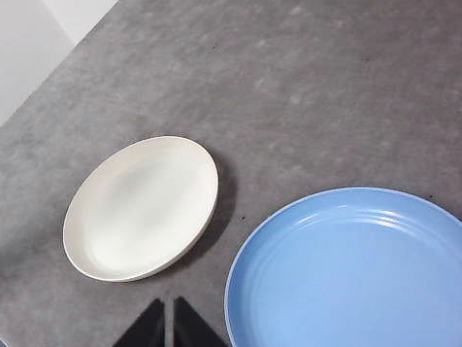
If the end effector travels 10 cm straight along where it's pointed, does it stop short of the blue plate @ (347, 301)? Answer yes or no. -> yes
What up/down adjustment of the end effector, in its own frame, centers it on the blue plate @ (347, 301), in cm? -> 13 down
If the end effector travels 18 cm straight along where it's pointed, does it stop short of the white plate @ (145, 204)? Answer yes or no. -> yes
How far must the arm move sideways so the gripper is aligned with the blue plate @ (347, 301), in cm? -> 15 right
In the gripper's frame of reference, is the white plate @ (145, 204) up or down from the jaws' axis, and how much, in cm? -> 11 down
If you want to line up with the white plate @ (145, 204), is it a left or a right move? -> left
